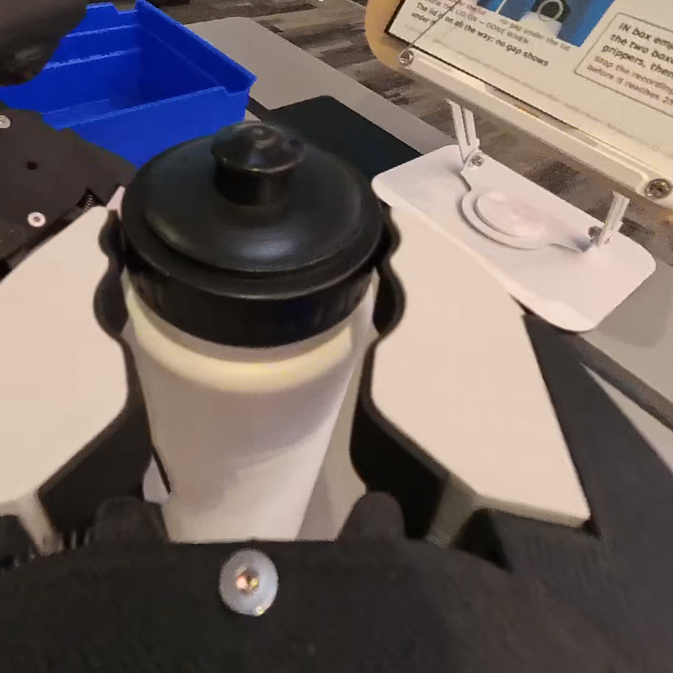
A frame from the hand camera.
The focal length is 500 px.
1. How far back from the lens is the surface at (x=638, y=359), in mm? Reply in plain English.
Measured from the camera, the surface at (x=638, y=359) is 424 mm away.
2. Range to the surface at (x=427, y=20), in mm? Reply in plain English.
The camera is separated from the surface at (x=427, y=20) by 364 mm.
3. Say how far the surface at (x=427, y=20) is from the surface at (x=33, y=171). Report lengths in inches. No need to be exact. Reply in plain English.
distance from the surface at (x=427, y=20) to the surface at (x=33, y=171) is roughly 13 in
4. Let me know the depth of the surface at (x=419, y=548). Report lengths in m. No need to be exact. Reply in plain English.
The estimated depth of the surface at (x=419, y=548) from the camera is 0.06 m.
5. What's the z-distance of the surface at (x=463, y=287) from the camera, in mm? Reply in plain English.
Seen from the camera, the surface at (x=463, y=287) lies at a depth of 102 mm.
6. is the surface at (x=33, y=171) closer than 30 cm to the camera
yes
